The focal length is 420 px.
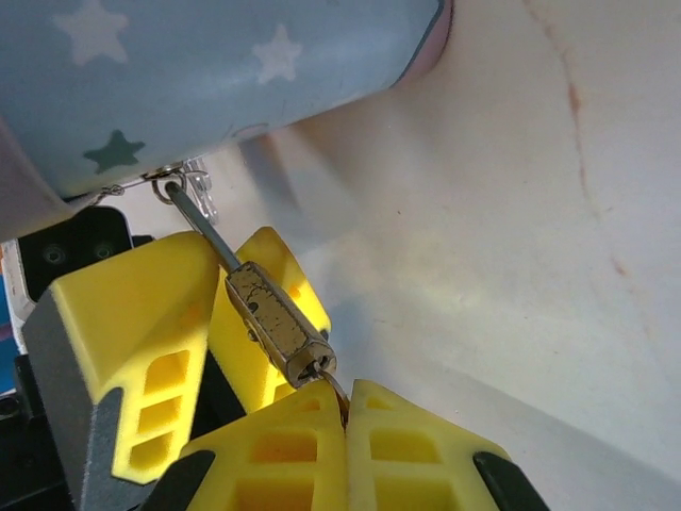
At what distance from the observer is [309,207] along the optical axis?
155 millimetres

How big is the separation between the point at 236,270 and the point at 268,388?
0.160 ft

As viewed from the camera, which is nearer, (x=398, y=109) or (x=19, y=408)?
(x=398, y=109)

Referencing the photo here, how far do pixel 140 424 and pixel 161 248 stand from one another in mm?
42

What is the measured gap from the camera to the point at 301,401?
82 mm

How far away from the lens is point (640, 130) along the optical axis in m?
0.05

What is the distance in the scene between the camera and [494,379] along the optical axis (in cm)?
9.4

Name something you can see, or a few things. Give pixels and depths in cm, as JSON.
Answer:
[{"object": "padlock", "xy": [275, 319], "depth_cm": 9.3}, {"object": "key", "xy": [338, 390], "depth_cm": 8.7}]

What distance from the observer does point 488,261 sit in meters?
0.08

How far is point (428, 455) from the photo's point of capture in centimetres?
7.1

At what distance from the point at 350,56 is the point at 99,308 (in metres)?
0.07

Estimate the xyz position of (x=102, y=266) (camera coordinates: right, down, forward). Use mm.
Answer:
(-55, 3, 97)

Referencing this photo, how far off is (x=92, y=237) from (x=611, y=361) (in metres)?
0.19

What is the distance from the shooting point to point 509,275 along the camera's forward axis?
0.07m

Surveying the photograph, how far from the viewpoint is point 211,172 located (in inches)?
12.91

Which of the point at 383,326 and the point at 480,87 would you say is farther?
the point at 383,326

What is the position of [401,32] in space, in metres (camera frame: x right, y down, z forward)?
(0.010, -0.034, 0.064)

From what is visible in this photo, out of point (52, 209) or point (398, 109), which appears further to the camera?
point (398, 109)
